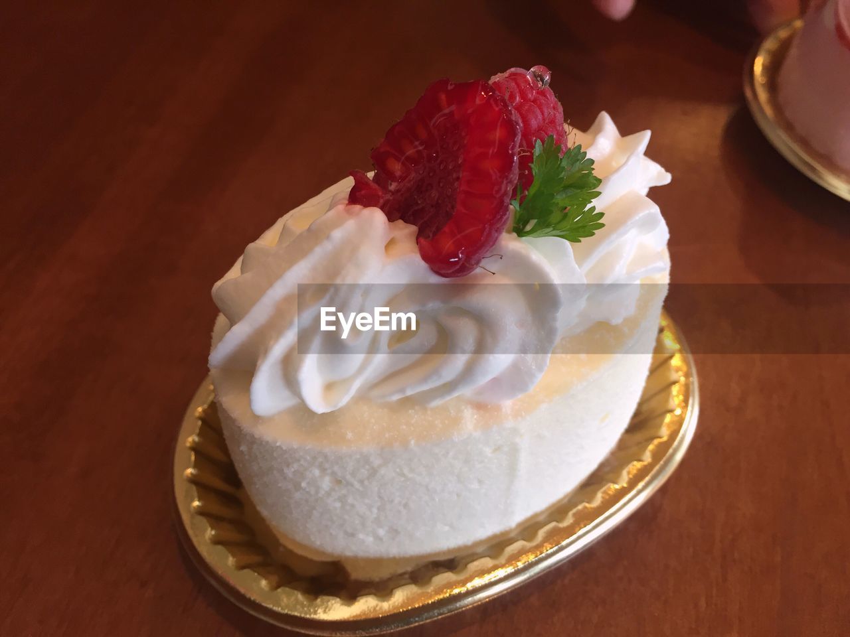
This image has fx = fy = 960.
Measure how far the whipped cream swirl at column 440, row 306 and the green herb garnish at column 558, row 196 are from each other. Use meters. 0.024 metres.
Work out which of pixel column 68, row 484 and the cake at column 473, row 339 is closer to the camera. The cake at column 473, row 339.
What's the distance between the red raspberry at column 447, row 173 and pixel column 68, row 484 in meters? 0.097 metres.
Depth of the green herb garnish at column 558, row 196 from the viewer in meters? 0.139 metres.
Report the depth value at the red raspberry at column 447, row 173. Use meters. 0.136 metres.
